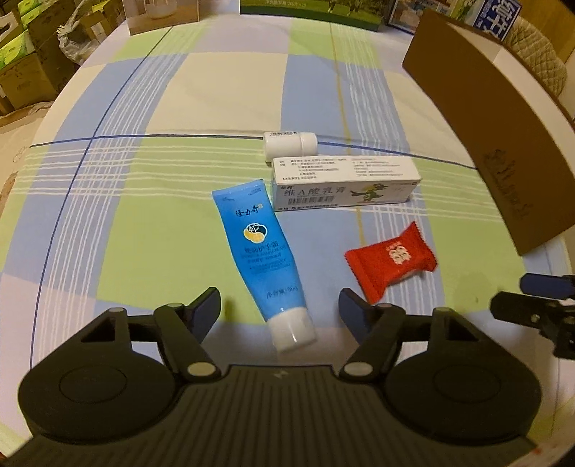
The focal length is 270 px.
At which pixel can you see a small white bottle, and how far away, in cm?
(291,143), 22.2 cm

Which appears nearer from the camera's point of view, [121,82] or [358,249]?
[358,249]

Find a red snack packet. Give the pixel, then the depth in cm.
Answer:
[391,260], 18.4 cm

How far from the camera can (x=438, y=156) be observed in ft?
0.870

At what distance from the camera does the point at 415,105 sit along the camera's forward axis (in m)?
0.300

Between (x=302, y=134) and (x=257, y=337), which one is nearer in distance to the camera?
(x=257, y=337)

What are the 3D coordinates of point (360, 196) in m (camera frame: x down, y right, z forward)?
(-0.026, 0.065, 0.212)

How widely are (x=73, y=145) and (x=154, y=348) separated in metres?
0.248

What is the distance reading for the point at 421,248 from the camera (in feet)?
0.605

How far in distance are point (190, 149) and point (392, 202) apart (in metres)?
0.194

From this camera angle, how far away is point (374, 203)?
22.5 centimetres

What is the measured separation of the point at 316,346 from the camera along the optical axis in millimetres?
175

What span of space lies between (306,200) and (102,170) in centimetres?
20.2

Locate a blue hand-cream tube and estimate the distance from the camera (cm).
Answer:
(259, 251), 19.0 cm

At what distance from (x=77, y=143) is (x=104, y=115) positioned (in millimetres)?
48

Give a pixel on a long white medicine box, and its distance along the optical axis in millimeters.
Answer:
[344, 183], 195 millimeters

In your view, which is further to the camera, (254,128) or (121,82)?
(121,82)

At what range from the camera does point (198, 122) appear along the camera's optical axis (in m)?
0.253

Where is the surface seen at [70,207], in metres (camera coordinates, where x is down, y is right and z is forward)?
(-0.020, -0.205, 0.202)

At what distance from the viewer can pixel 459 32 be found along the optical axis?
0.208 metres

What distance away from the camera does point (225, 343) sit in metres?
0.171
